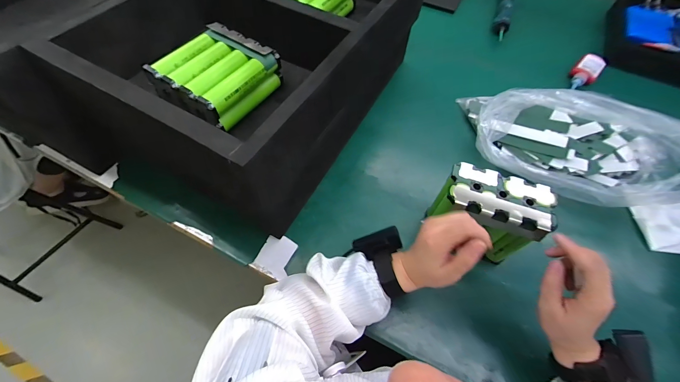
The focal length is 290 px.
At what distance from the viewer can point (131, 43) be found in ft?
1.56

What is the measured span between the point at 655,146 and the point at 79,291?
70.55 inches

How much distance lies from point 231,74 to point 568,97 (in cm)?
62.7

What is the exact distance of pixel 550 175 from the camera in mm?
560

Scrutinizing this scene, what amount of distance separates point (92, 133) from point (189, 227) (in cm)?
21.9

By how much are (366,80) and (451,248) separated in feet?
1.10

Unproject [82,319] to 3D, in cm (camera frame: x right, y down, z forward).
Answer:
(-96.8, 48.5, 110.7)

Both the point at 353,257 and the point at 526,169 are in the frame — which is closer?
the point at 353,257

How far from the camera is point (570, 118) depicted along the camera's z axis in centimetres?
61.9

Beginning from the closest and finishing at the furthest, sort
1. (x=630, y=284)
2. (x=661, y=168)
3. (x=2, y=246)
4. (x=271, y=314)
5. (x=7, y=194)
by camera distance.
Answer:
(x=271, y=314), (x=630, y=284), (x=661, y=168), (x=7, y=194), (x=2, y=246)

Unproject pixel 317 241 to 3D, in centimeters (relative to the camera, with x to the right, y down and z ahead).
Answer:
(-3.8, 8.6, 49.8)

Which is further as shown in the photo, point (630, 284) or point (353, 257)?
point (630, 284)

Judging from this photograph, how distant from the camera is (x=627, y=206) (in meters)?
0.56

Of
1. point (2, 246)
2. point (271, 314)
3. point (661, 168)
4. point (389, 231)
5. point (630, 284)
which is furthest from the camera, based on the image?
point (2, 246)

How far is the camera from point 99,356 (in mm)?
1067

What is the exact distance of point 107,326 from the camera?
1118mm

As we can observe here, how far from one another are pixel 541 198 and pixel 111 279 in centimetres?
147.1

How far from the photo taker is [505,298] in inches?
18.69

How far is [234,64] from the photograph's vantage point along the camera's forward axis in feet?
1.44

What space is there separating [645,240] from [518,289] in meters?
0.32

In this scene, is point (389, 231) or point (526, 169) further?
point (526, 169)

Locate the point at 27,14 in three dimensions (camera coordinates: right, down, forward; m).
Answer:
(-0.636, -0.360, 0.599)

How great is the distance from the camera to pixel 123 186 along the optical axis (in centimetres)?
54.8
